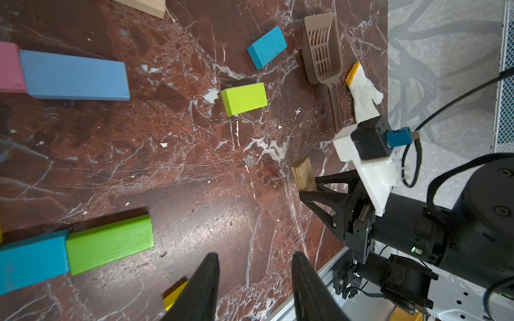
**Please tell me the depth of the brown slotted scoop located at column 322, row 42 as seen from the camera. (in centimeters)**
Around 33.6 cm.

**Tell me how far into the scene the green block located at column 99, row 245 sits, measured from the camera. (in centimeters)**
Depth: 15.6 cm.

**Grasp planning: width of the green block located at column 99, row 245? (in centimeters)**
3.1 cm or so.

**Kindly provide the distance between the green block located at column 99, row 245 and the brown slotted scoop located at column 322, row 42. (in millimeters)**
It comes to 419 mm.

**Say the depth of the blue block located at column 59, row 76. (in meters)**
Roughly 0.137 m.

